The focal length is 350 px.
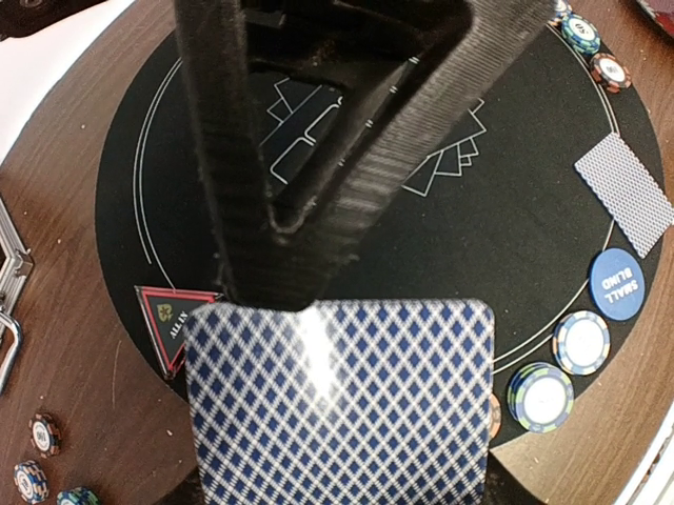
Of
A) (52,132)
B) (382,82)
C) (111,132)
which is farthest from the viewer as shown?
(52,132)

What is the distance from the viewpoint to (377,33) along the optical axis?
9.3 cm

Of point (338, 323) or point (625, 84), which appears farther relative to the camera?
point (625, 84)

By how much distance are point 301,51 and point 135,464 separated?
0.923 feet

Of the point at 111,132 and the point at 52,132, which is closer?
the point at 111,132

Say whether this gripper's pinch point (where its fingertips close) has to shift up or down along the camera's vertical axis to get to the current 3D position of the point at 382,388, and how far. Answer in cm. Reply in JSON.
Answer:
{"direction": "up", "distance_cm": 3.0}

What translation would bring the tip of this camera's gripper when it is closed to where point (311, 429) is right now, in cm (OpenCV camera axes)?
(-0.8, -2.2, -3.2)

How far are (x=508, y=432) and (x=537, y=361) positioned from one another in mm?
47

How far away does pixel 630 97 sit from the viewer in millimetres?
218

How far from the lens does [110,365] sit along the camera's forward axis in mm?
221

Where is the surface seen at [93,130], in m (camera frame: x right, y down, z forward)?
(-0.250, -0.130, 0.273)

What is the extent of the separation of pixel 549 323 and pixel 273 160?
0.211 m

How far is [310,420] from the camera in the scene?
0.200ft

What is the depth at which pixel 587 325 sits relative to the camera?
0.183m

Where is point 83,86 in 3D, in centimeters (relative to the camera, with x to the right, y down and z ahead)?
(-29.8, -20.0, 29.3)

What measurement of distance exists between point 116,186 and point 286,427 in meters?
0.278

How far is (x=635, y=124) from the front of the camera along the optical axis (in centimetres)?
21.2

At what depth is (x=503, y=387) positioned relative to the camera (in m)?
0.188

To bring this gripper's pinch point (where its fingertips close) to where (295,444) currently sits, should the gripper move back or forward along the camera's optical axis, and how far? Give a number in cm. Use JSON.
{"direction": "back", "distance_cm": 3.3}

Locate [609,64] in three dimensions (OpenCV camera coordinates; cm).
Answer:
(22.8, -17.2, 21.5)

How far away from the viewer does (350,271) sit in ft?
0.700

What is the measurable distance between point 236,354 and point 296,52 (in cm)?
9.6

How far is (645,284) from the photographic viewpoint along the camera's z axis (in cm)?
18.8

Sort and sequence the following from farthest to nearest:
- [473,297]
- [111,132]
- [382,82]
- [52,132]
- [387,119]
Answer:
[52,132]
[111,132]
[473,297]
[382,82]
[387,119]

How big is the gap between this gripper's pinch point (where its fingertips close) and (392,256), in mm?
135

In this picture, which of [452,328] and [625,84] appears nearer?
[452,328]

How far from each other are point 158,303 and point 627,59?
458 millimetres
